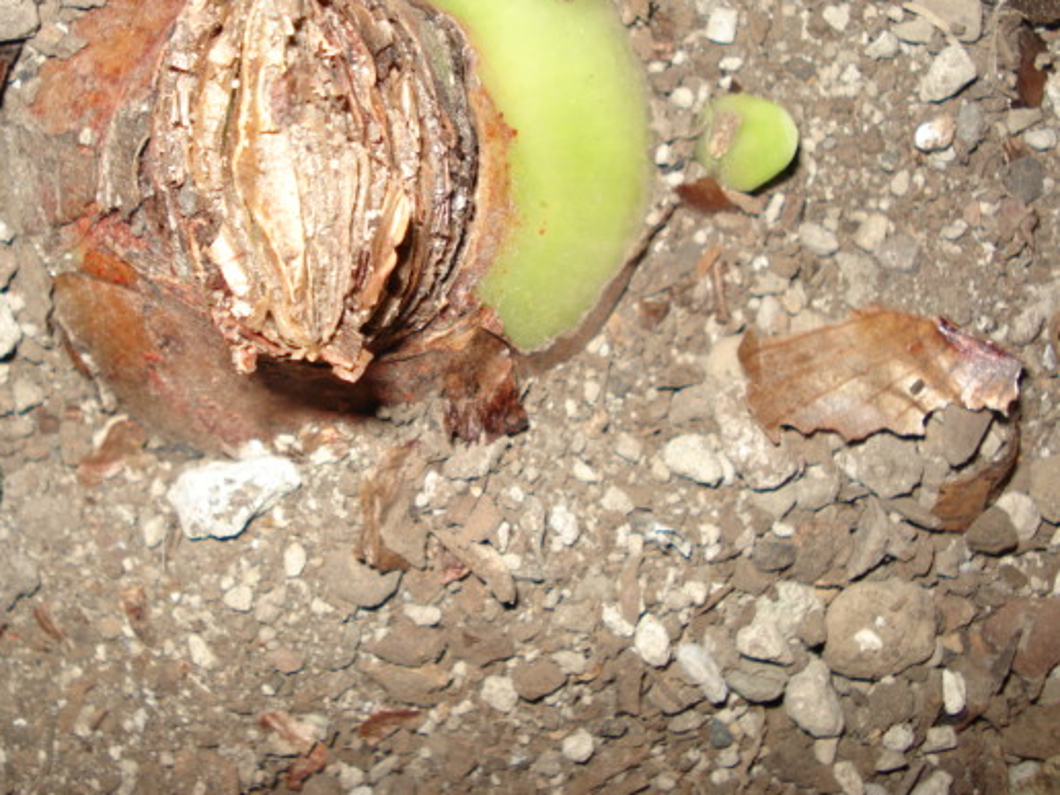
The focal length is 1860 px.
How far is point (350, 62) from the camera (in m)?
0.20
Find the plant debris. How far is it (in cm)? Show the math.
Pixel: (874, 374)
Edges: (748, 383), (1019, 366)
Span in the image = √((1019 − 748)² + (383 − 366)²) = 272 px
Physical span ≈ 3.6 cm
Distance from the camera = focal length × physical span ÷ span in the image = 1860 × 3.6 ÷ 272 = 24.6 cm
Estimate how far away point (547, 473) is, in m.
0.25
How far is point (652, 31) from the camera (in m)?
0.25
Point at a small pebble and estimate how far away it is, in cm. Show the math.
Pixel: (229, 494)
Edges: (177, 512), (298, 471)
Span in the image = √((298 − 177)² + (512 − 471)²) = 128 px
Physical span ≈ 1.7 cm
Distance from the camera = focal length × physical span ÷ span in the image = 1860 × 1.7 ÷ 128 = 24.7 cm
